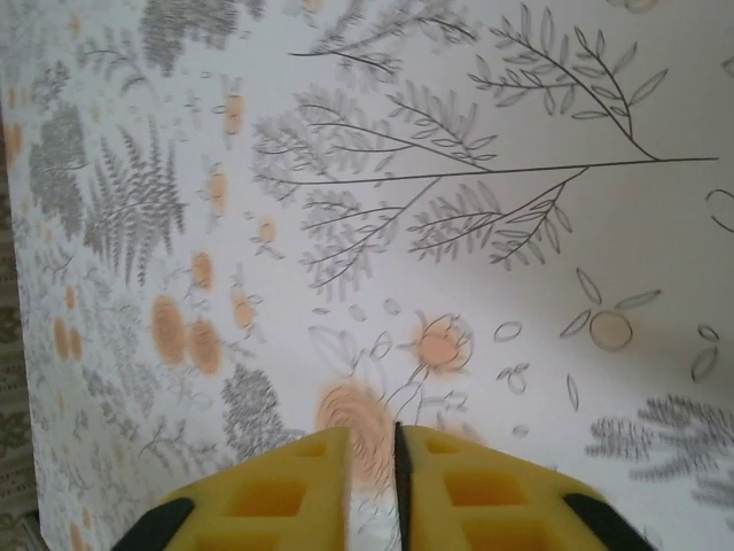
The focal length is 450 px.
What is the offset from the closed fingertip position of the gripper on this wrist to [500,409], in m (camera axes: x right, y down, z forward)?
(0.035, 0.002, 0.032)

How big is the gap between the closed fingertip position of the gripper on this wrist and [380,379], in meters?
0.060

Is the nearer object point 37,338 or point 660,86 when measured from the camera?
point 660,86

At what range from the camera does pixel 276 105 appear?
17.5 centimetres

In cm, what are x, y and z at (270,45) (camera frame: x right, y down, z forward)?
(-3.9, -9.0, 17.4)

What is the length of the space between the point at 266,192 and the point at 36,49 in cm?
33.3

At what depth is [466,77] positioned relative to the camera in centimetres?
12.2

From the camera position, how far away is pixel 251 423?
20.9 cm

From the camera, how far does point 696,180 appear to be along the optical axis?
0.300ft

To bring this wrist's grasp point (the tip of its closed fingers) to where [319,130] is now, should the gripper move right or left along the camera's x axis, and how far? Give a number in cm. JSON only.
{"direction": "left", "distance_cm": 2.0}

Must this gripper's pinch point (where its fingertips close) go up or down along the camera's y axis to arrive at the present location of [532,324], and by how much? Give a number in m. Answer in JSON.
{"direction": "up", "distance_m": 0.023}

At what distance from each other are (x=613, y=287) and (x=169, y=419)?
25.5 cm

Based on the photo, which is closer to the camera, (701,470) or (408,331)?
(701,470)

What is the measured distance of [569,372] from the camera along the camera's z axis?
11.2 cm

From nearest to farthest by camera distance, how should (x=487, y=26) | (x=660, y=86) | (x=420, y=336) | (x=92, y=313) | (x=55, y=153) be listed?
(x=660, y=86) → (x=487, y=26) → (x=420, y=336) → (x=92, y=313) → (x=55, y=153)

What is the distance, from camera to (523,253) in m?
0.117

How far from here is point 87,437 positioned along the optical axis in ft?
1.232

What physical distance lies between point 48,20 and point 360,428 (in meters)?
0.390

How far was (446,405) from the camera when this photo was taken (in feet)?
0.449

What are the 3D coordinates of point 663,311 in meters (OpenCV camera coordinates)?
(0.064, 0.008, 0.097)

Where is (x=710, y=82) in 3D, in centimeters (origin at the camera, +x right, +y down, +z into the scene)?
(6.8, -3.8, 8.8)

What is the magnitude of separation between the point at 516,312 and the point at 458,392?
0.103 feet

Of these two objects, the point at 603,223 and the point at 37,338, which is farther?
the point at 37,338

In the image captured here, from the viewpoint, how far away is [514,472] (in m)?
0.069

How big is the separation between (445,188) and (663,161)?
0.177ft

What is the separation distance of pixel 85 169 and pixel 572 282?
1.114 ft

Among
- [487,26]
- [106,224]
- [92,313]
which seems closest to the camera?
[487,26]
